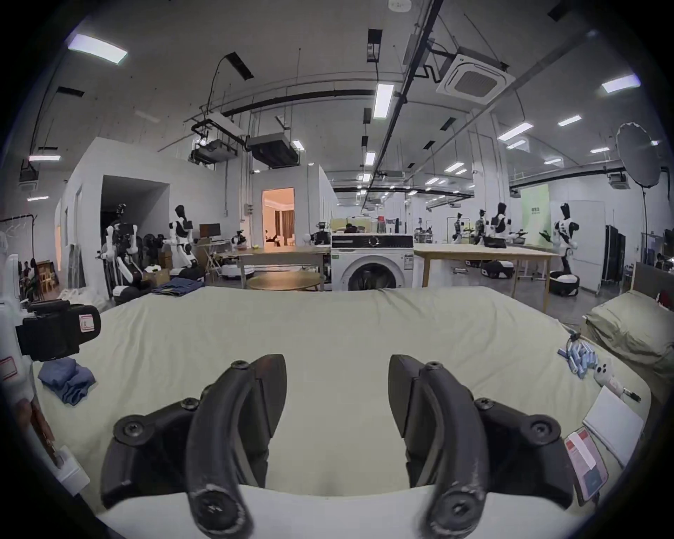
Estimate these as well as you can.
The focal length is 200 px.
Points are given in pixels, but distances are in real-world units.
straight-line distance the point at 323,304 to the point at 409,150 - 32.0 ft
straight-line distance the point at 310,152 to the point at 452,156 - 20.7 ft
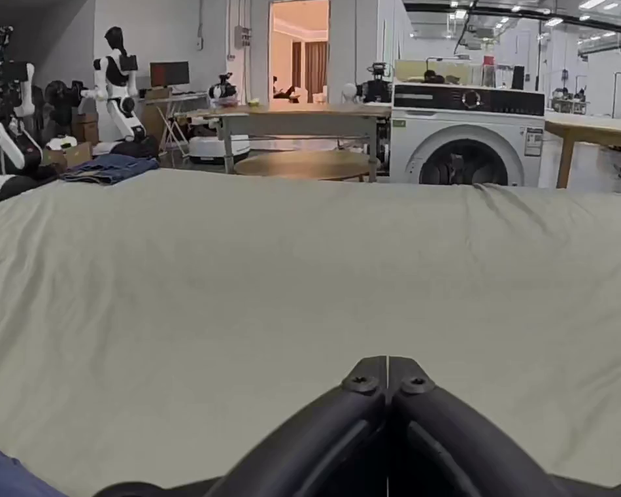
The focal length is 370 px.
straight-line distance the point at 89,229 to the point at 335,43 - 19.7 ft
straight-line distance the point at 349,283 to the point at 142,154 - 12.0 ft
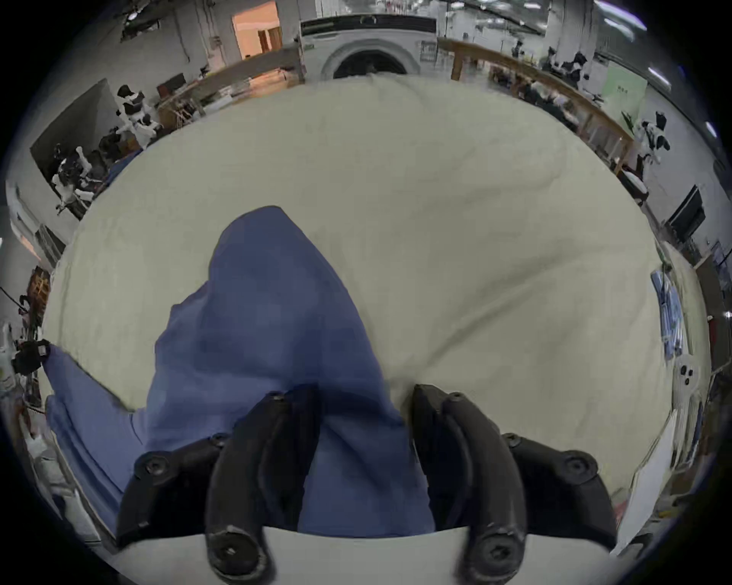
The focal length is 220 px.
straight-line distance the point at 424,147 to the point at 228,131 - 1.1 ft
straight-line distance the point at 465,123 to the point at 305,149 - 0.7 ft
